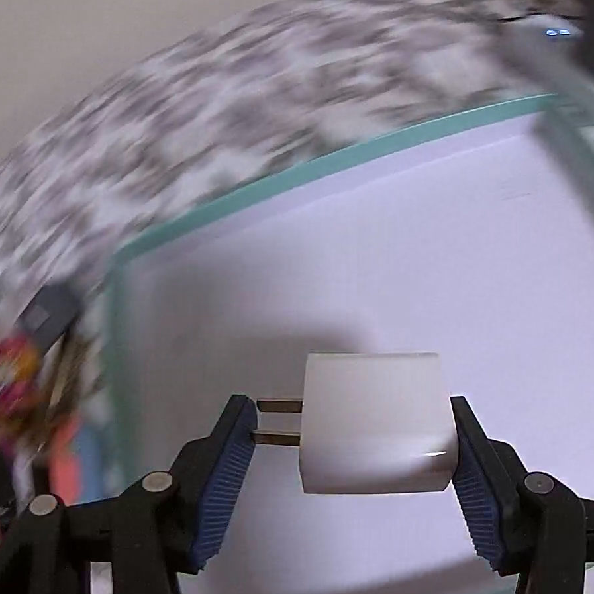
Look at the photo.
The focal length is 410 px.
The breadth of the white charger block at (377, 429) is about 4.0 cm.
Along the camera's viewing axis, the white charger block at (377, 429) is 9.9 cm out.
